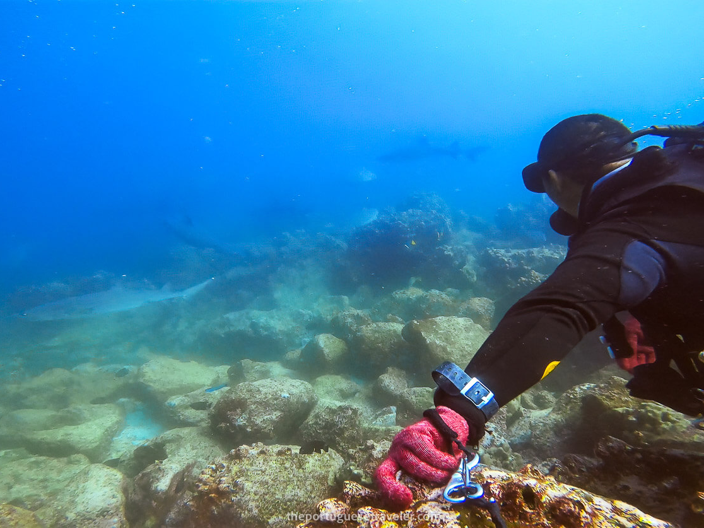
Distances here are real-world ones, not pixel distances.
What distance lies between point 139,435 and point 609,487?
9593 mm

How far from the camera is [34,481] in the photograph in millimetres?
6390

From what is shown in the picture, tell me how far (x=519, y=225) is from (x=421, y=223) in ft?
30.9

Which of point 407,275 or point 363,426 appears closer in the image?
point 363,426

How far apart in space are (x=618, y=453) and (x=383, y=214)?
23.6 m

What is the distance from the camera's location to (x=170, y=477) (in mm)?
4703

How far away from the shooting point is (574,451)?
3.04 m

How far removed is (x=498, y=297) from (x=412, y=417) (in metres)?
6.74

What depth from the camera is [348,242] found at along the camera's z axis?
17.3 m

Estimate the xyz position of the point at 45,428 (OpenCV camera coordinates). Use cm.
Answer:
(-697, 376, 788)

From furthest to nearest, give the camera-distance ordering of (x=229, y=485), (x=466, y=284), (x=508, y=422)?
(x=466, y=284) > (x=508, y=422) > (x=229, y=485)

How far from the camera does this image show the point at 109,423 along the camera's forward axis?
319 inches

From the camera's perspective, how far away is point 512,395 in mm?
1237

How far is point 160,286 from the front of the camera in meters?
19.8

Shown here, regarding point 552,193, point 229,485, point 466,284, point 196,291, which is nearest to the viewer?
point 552,193

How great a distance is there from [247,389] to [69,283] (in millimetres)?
23561

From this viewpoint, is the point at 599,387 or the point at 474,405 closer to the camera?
the point at 474,405

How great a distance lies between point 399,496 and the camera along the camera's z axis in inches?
49.0

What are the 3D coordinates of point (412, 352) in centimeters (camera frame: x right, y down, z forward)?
(132, 191, 714)

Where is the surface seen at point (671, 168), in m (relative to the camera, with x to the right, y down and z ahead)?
(1.45, -0.43, 1.45)

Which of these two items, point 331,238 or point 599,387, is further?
point 331,238

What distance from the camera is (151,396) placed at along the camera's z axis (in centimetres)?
920

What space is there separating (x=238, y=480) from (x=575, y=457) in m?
2.70
